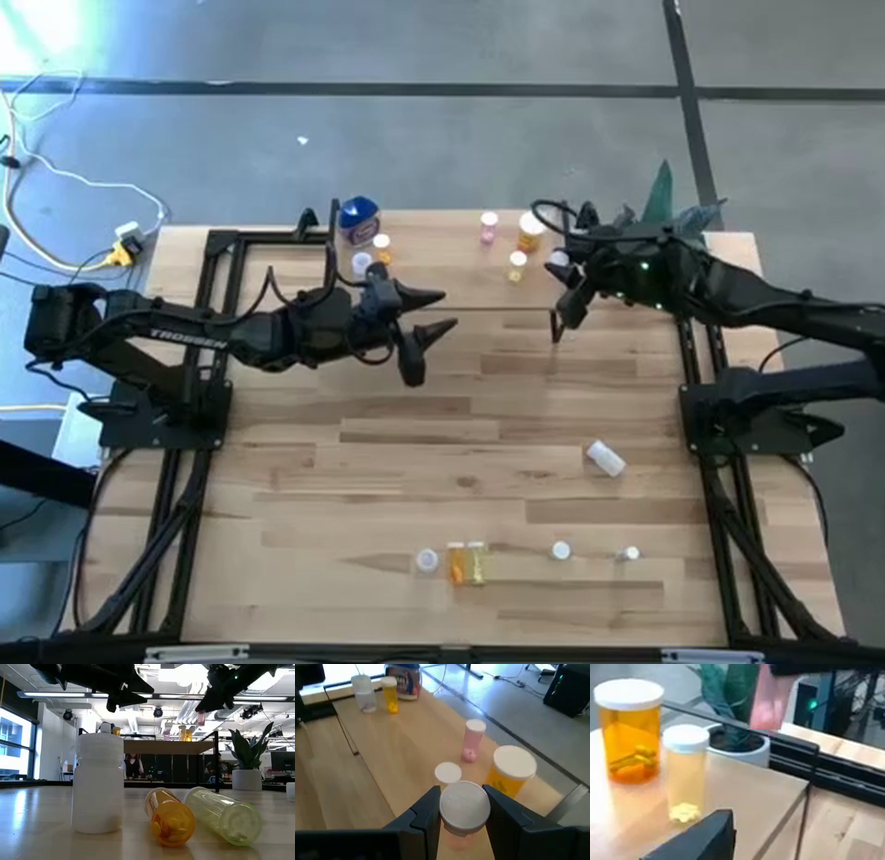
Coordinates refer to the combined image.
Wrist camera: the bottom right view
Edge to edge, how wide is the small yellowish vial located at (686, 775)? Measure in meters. Something like 0.025 m.
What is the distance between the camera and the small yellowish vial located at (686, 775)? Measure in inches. Looks like 10.3 in.
